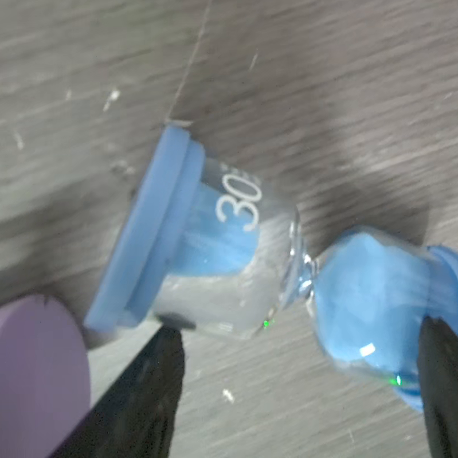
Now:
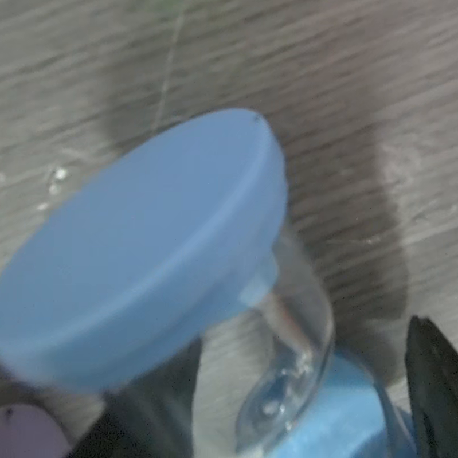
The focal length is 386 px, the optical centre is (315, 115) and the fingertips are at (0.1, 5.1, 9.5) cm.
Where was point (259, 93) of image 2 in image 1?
[267, 43]
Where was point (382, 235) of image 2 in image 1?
[352, 163]
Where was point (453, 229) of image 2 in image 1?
[404, 162]
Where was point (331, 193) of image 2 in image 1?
[315, 125]
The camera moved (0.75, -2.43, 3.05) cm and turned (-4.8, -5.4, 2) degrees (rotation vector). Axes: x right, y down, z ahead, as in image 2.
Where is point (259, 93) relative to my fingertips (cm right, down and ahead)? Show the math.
In image 1: (267, 43)
Lens distortion: small
Without the rotation = (267, 43) rotated by (4.8, 5.4, -2) degrees = (300, 11)
Disparity in y = 11 − 93 = -82 px
Pixels from centre = 11 − 115 = -104 px
Depth = (focal length × move down − pixels from centre × move ahead) ÷ disparity = (386 × (-2.43) − (-104) × 3.05) ÷ (-82) = (-937.98 − (-317.2)) ÷ (-82) = -620.78 ÷ (-82) = 7.6 cm
Right of the camera = (x − centre x) × depth ÷ focal length = (259 − 315) × 7.6 ÷ 386 = -1.1 cm
Down from the camera = (y − centre y) × depth ÷ focal length = (93 − 115) × 7.6 ÷ 386 = -0.4 cm
Offset = (right, down, depth) − fingertips = (-1.1, -0.4, 7.6) − (0.1, 5.1, 9.5) = (-1.2, -5.5, -1.9) cm
Between the fingers? no
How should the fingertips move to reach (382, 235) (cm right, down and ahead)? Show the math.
In image 1: (352, 163)
Lens distortion: small
Without the rotation = (352, 163) rotated by (4.8, 5.4, -2) degrees = (390, 129)
Disparity in y = 129 − 235 = -106 px
Pixels from centre = 129 − 115 = 14 px
Depth = (focal length × move down − pixels from centre × move ahead) ÷ disparity = (386 × (-2.43) − 14 × 3.05) ÷ (-106) = (-937.98 − 42.7) ÷ (-106) = -980.68 ÷ (-106) = 9.3 cm
Right of the camera ≈ 1.6 cm
Down from the camera ≈ 2.7 cm
Offset = (right, down, depth) − fingertips = (1.6, 2.7, 9.3) − (0.1, 5.1, 9.5) = (1.5, -2.4, -0.2) cm
Between the fingers? no
